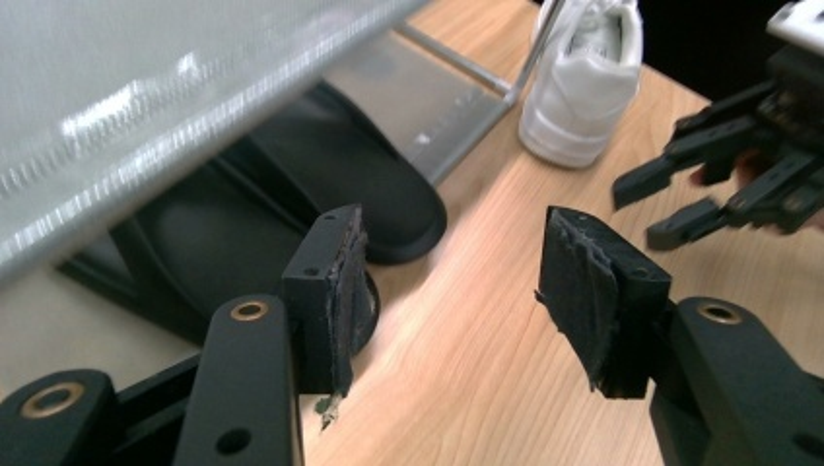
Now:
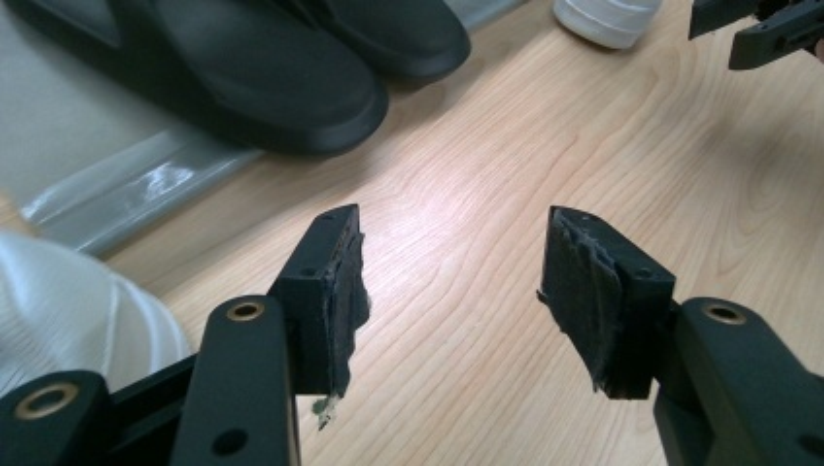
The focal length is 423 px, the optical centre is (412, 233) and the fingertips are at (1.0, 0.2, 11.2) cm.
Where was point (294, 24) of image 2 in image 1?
[285, 232]
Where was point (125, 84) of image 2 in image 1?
[144, 317]
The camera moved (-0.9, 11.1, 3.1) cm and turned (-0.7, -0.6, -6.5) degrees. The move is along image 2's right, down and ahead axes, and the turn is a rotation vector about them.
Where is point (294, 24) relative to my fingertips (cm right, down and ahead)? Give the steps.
Match in image 1: (285, 232)
Lens distortion: small
Corrected for the turn = (285, 232) rotated by (0.7, 0.6, 6.5) degrees = (291, 213)
Disparity in y = 213 − 24 = 189 px
Pixels from centre = 213 − 233 = -20 px
Depth = (focal length × move down − pixels from centre × move ahead) / disparity = (423 × 11.1 − (-20) × 3.1) / 189 = (4695.3 − (-62)) / 189 = 4757.3 / 189 = 25.2 cm
Right of the camera ≈ -7.1 cm
Down from the camera ≈ -12.6 cm
Offset = (right, down, depth) − fingertips = (-7.1, -12.6, 25.2) − (1.0, 0.2, 11.2) = (-8.1, -12.8, 14.0) cm
Is that point where the fingertips would close? no
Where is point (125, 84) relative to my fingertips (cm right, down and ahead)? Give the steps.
Match in image 1: (144, 317)
Lens distortion: small
Corrected for the turn = (144, 317) rotated by (0.7, 0.6, 6.5) degrees = (143, 281)
Disparity in y = 281 − 84 = 197 px
Pixels from centre = 281 − 233 = 48 px
Depth = (focal length × move down − pixels from centre × move ahead) / disparity = (423 × 11.1 − 48 × 3.1) / 197 = (4695.3 − 148.8) / 197 = 4546.5 / 197 = 23.1 cm
Right of the camera = (x − centre x) × depth / focal length = (125 − 412) × 23.1 / 423 = -15.7 cm
Down from the camera = (y − centre y) × depth / focal length = (84 − 233) × 23.1 / 423 = -8.1 cm
Offset = (right, down, depth) − fingertips = (-15.7, -8.1, 23.1) − (1.0, 0.2, 11.2) = (-16.7, -8.3, 11.9) cm
Is that point where the fingertips would close? no
